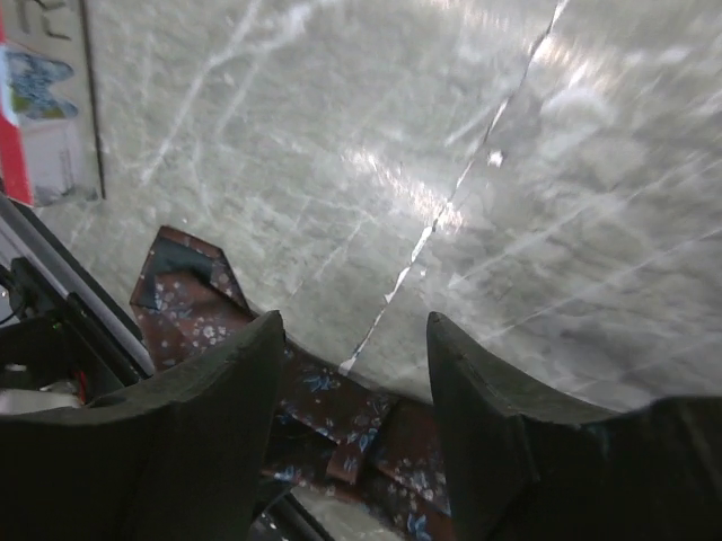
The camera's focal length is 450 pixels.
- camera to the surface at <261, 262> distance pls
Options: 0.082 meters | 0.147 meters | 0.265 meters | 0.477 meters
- 0.265 meters
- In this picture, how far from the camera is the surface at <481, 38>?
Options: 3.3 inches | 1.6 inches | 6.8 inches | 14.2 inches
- 6.8 inches
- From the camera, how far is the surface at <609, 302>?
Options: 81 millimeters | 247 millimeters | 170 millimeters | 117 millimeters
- 170 millimeters
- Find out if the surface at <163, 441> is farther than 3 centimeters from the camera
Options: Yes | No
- Yes
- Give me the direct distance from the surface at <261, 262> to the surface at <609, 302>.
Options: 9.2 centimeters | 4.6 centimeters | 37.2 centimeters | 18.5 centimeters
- 18.5 centimeters
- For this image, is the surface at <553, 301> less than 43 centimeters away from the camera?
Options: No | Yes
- Yes
